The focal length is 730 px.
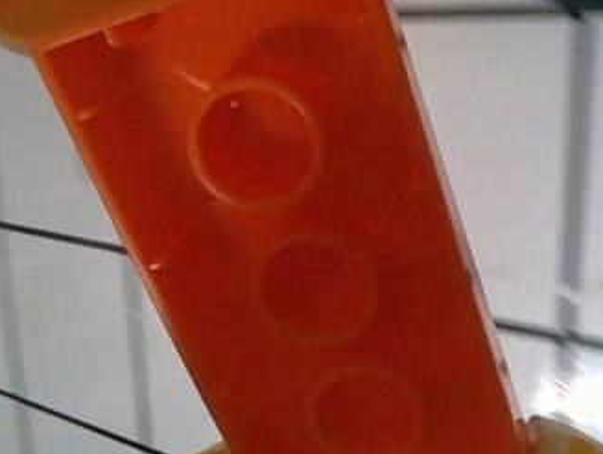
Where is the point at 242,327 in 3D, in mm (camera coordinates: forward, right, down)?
(69, -5, 9)

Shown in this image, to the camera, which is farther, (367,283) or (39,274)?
(39,274)

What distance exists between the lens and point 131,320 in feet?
1.142

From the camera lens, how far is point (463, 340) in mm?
68

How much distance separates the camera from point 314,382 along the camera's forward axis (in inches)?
2.73

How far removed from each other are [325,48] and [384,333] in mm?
26

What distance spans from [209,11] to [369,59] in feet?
0.045

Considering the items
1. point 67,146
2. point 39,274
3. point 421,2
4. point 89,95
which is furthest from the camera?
point 39,274

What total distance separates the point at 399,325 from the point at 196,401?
0.922ft

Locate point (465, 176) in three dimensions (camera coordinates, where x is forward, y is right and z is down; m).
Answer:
(0.232, 0.053, -0.016)

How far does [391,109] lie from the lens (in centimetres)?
6.2

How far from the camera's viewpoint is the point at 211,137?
0.209 feet

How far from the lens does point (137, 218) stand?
6.7 cm

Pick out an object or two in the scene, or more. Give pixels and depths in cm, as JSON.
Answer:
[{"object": "single orange-red brick", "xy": [295, 244], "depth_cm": 6.6}]

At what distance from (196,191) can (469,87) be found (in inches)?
6.89

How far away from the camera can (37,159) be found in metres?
0.363

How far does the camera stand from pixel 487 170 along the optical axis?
0.227 m

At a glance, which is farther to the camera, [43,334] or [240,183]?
[43,334]
